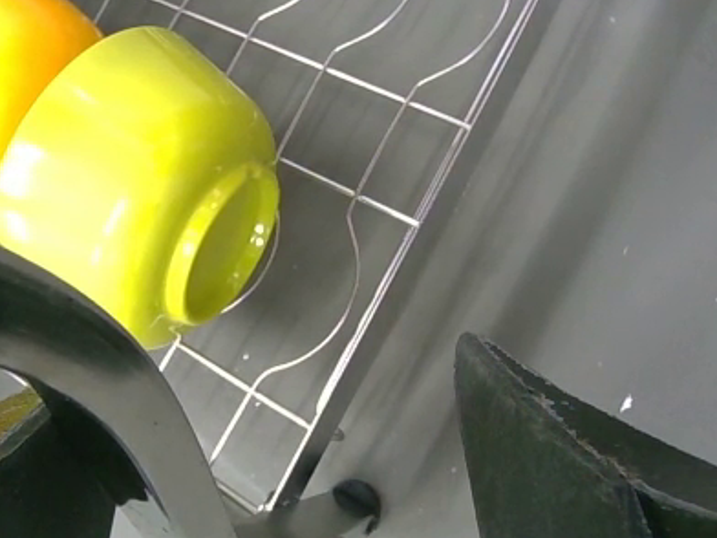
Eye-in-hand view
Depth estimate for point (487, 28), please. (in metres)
0.316 metres

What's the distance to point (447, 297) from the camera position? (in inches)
11.8 inches

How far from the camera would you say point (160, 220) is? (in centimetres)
19.0 centimetres

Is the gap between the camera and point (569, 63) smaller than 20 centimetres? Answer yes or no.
no

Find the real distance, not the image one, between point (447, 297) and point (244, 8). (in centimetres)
17.6 centimetres

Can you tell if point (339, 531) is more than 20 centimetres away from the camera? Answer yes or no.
yes

